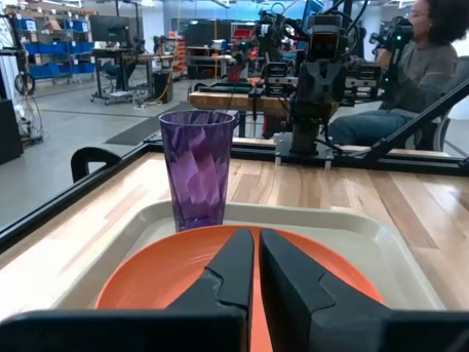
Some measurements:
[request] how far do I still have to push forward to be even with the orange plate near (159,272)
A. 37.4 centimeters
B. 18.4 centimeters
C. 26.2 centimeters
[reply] B
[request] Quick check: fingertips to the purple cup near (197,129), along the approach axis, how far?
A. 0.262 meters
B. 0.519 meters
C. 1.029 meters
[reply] A
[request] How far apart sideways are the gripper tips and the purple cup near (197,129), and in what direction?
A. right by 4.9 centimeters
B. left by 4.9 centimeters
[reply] B
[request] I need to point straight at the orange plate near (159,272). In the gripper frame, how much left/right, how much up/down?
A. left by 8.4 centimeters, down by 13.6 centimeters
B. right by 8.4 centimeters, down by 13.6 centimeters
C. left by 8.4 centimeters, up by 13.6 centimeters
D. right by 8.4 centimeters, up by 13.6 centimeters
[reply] A
